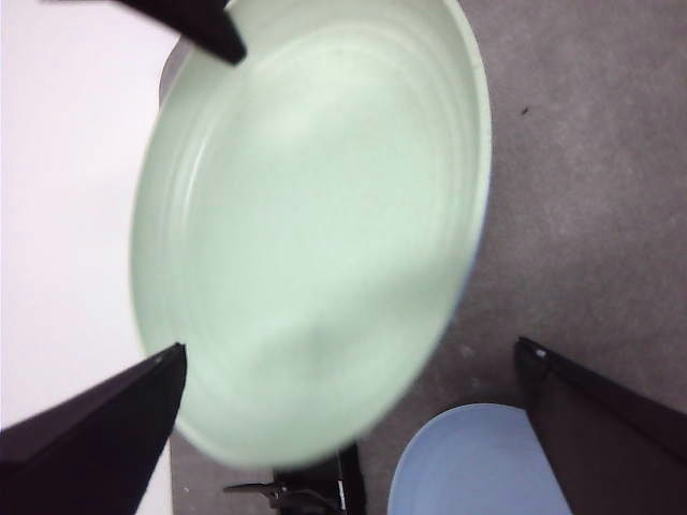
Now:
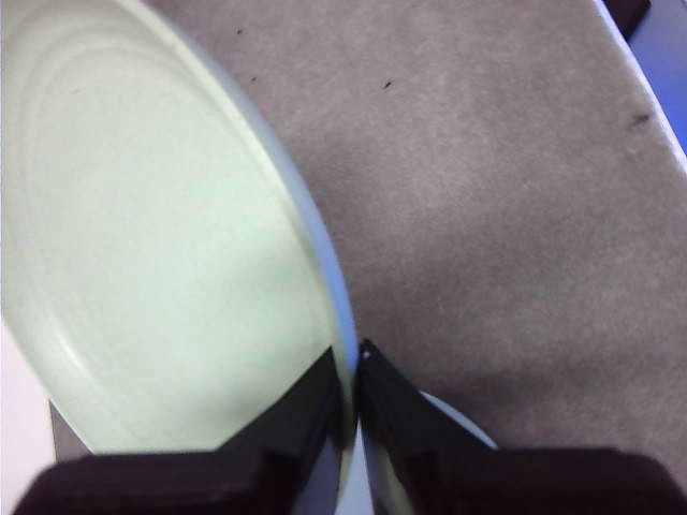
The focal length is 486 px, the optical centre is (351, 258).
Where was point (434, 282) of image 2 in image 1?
[560, 310]
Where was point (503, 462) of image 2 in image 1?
on the gripper
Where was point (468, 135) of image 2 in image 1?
[610, 165]
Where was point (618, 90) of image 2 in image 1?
out of view
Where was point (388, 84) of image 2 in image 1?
[525, 110]
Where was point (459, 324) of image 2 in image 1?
[586, 356]
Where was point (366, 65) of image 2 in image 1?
[503, 92]
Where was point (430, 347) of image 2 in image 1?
hidden
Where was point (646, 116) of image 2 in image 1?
out of view
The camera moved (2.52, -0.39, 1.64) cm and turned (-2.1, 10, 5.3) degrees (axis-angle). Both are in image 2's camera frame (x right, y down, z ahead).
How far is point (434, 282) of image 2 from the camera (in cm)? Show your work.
Match in image 1: (560, 310)
Lens distortion: small
With the camera's turn undone = (560, 310) rotated by (2.1, -10, -5.3) degrees = (468, 275)
Parallax in x = 468 − 434 = 34 px
Pixels from centre = 468 − 351 = 117 px
Depth = (focal length × move right − pixels from centre × move ahead) ÷ parallax = (486 × 2.52 − 117 × 1.64) ÷ 34 = (1224.72 − 191.88) ÷ 34 = 1032.84 ÷ 34 = 30.4 cm
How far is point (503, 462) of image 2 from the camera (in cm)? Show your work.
Match in image 1: it moves with the camera, so can't triangulate
Depth ≈ 5.6 cm
